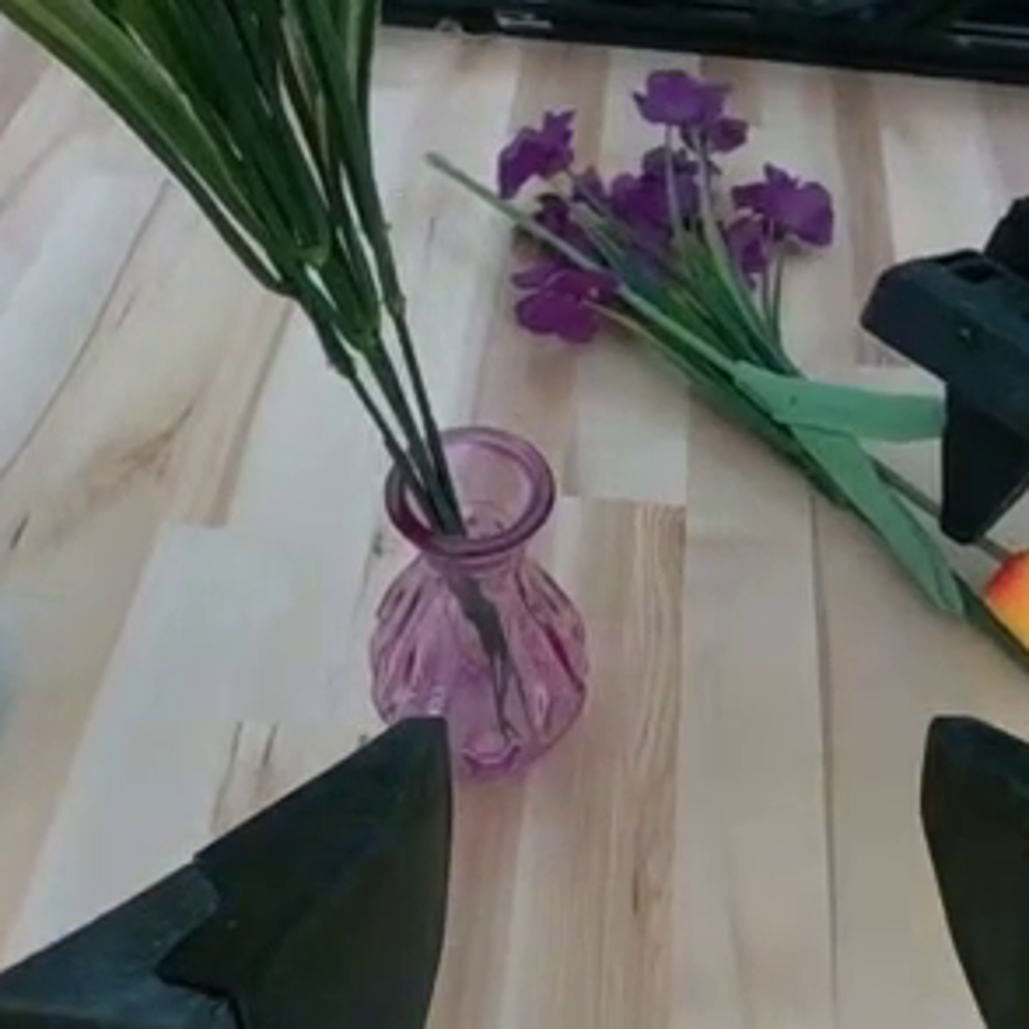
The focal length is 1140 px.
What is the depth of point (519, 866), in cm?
31.9
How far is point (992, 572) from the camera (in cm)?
39.1
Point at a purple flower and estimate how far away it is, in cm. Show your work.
Pixel: (789, 201)
Edge pixels: (742, 186), (829, 222)
Span in the image = √((829 − 742)² + (222 − 186)²) = 94 px
Actual span ≈ 4.1 cm
Depth = focal length × actual span ÷ span in the image = 1140 × 4.1 ÷ 94 = 49.7 cm
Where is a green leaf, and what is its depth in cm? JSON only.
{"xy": [827, 407], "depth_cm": 38.7}
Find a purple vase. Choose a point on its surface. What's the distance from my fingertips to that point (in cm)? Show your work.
Where the fingertips would meet: at (690, 776), depth ≈ 11.0 cm
Purple vase: at (477, 635), depth ≈ 28.5 cm
Ahead = object depth − fingertip depth = 28.5 − 11.0 = 17.5 cm
Right of the fingertips ≈ -3.7 cm
Down from the fingertips ≈ -0.5 cm
Straight-line distance = √(ahead² + right² + down²) = √(17.5² + (-3.7)² + (-0.5)²) = 17.9 cm
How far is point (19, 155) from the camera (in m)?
0.490
